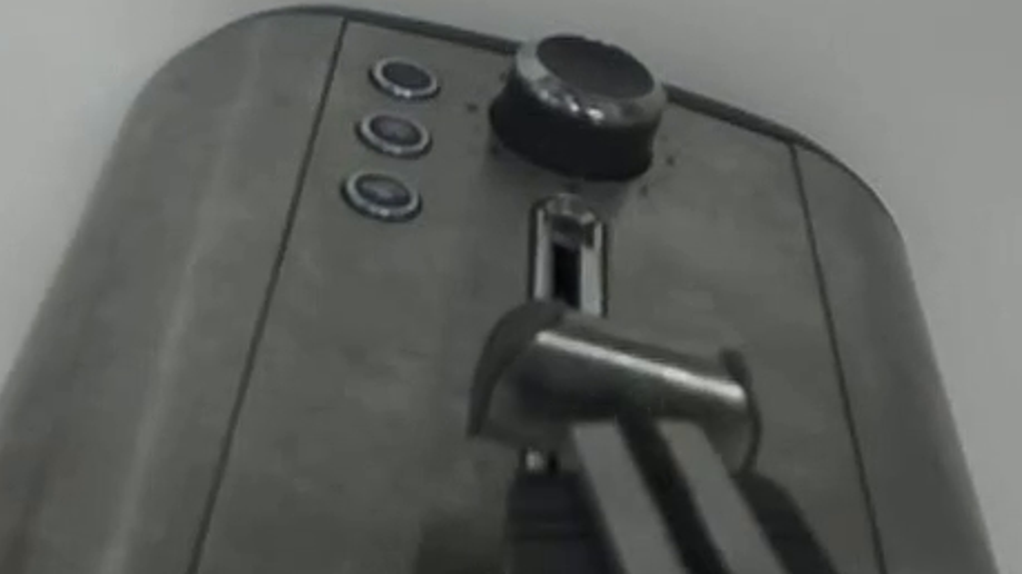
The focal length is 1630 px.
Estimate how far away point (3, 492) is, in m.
0.21
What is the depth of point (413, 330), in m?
0.23
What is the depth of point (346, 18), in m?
0.30
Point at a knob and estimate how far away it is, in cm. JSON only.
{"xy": [582, 101], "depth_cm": 26.8}
